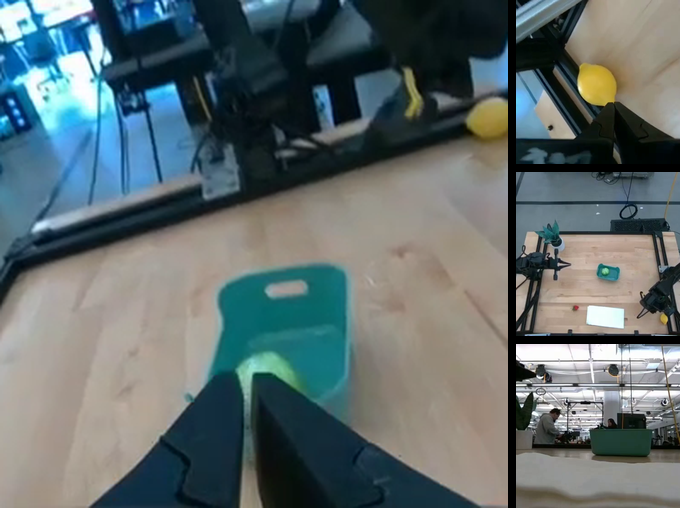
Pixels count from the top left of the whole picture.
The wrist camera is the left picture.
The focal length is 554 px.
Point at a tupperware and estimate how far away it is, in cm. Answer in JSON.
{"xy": [288, 326], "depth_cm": 45.9}
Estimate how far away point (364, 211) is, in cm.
59.7
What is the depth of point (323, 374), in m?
0.409
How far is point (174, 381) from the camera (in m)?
0.464
